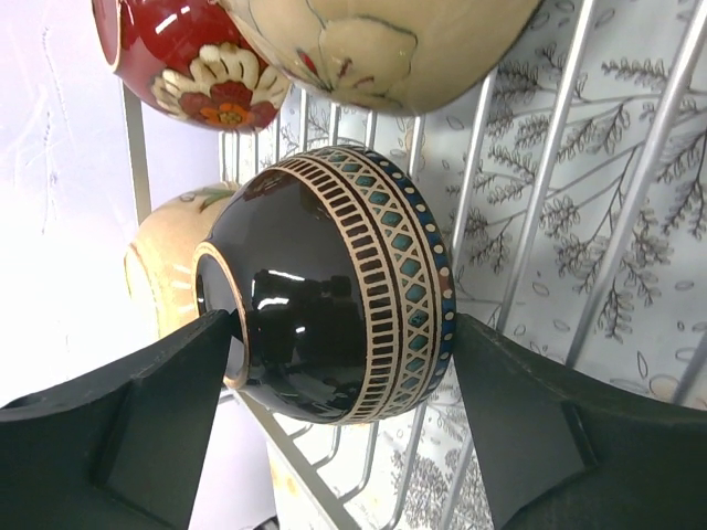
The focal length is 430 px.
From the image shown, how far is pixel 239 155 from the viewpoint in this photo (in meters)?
0.35

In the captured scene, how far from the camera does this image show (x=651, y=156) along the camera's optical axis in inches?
3.56

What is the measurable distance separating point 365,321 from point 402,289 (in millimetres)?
13

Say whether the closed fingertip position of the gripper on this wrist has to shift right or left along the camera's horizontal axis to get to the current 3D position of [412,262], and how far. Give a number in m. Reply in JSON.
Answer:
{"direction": "right", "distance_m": 0.020}

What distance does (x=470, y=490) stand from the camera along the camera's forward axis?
21.6cm

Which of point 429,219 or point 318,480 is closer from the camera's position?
point 429,219

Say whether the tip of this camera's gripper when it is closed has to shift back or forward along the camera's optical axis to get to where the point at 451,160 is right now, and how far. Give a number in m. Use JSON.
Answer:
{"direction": "forward", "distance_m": 0.038}

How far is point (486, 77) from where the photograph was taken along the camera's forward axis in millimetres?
120

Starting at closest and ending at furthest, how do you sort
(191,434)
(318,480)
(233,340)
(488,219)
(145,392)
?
(145,392), (191,434), (233,340), (488,219), (318,480)

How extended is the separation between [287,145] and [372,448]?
197mm

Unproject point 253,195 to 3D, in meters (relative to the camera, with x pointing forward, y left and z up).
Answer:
(0.133, 0.028, 0.022)

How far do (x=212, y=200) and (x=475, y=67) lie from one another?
0.520 ft

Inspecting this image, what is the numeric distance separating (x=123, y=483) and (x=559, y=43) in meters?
0.17

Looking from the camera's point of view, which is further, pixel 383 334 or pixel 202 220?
pixel 202 220

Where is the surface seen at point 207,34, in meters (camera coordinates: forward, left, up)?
(0.168, 0.054, 0.092)

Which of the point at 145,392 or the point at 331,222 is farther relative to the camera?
the point at 331,222

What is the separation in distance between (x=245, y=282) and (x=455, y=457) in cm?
15.8

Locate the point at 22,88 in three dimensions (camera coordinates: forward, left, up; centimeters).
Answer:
(33.2, 25.0, 14.0)

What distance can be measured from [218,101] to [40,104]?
0.802 ft

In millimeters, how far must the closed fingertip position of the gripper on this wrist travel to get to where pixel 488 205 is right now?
79

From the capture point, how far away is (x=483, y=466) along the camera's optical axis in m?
0.12

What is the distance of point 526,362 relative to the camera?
0.10 m

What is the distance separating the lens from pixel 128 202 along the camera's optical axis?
1.252 ft

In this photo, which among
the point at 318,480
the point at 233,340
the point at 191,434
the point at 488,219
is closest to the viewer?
the point at 191,434

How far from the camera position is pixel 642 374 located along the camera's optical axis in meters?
0.14

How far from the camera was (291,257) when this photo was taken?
0.392 ft

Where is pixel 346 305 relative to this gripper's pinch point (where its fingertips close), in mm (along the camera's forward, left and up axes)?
(-34, -2, 8)
